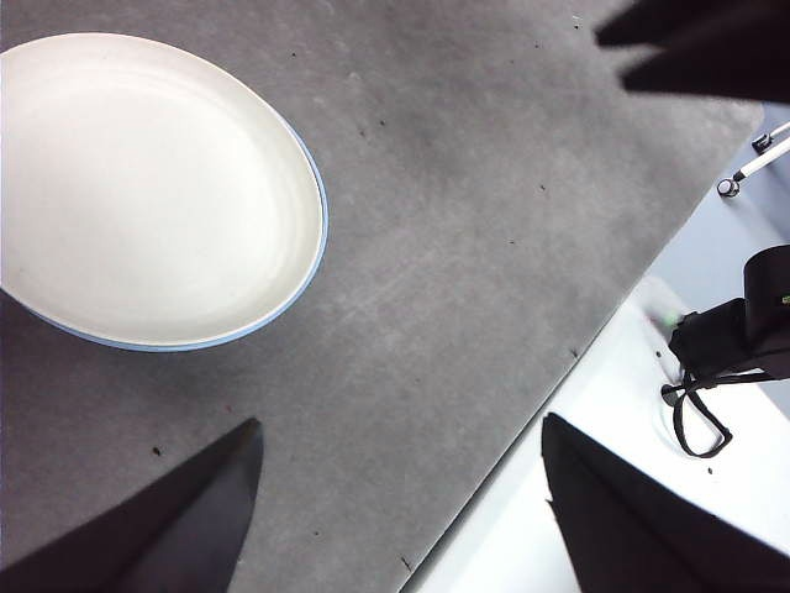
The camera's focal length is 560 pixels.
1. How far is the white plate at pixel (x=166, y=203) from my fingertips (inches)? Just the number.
9.2
